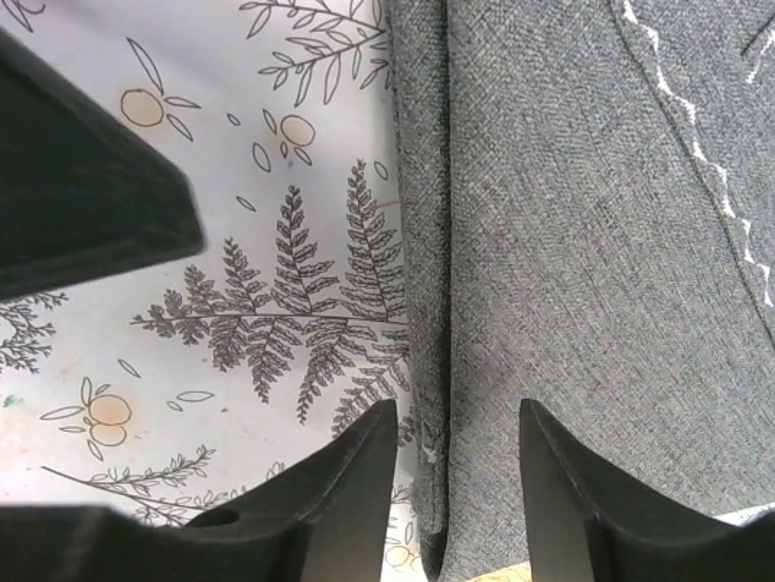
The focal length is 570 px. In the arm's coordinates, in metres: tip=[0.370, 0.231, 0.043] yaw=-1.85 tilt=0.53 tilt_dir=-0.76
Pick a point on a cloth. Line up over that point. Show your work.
Cloth: at (661, 185)
Where the gripper would land: (439, 377)
Gap right in the picture ≈ 0.067 m
Gap up in the picture ≈ 0.053 m
Picture right, in the arm's axes = (cos(yaw), sin(yaw)) = (cos(-1.85), sin(-1.85)) = (-0.276, -0.961)
Picture up, in the arm's axes = (-sin(yaw), cos(yaw)) = (0.961, -0.276)
Move = gap right * picture right + gap up * picture up = 0.067 * (-0.276, -0.961) + 0.053 * (0.961, -0.276) = (0.032, -0.079) m
Goal = tip + move = (0.370, 0.231) + (0.032, -0.079) = (0.402, 0.152) m
Length of the move = sqrt(0.032^2 + (-0.079)^2) = 0.085 m
Lined up already (within 0.02 m)? 0.085 >= 0.02, so no
